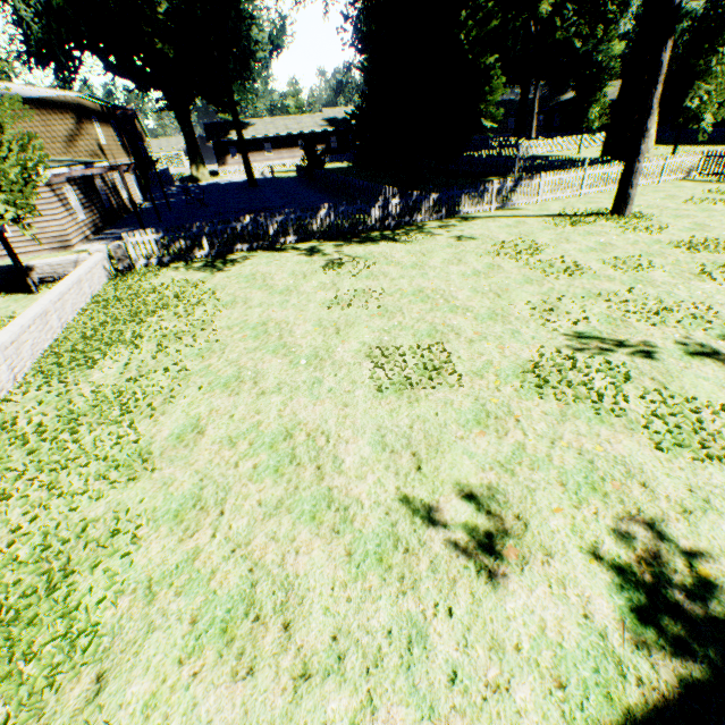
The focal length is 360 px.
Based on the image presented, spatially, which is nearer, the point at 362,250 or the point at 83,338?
the point at 83,338

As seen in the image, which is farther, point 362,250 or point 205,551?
point 362,250

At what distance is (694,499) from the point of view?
385 centimetres

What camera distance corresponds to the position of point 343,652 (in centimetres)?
298

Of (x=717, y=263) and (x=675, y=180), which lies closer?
(x=717, y=263)

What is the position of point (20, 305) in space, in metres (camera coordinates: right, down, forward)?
(-10.47, -1.74, 11.14)

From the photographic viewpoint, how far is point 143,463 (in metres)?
4.98

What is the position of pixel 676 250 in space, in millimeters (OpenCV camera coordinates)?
(8966, -3208, 10341)

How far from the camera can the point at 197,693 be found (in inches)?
112

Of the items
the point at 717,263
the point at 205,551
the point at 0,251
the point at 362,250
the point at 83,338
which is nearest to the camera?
the point at 205,551

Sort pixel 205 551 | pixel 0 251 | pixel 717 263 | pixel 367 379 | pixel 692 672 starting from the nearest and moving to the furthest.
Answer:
pixel 692 672
pixel 205 551
pixel 367 379
pixel 717 263
pixel 0 251

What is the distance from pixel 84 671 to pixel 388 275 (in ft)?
31.8

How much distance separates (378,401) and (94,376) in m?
5.70

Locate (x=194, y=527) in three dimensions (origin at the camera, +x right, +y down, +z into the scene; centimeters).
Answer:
(-189, 185, 409)

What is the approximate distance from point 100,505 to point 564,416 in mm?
6139

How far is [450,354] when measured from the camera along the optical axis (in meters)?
6.68

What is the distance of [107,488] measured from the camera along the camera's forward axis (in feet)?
15.3

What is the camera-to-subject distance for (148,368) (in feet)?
23.7

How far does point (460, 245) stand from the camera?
12.6 m

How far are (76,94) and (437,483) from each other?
3037 centimetres

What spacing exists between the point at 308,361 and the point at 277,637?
4.49 metres

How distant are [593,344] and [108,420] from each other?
8.43m

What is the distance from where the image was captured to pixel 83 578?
370 centimetres
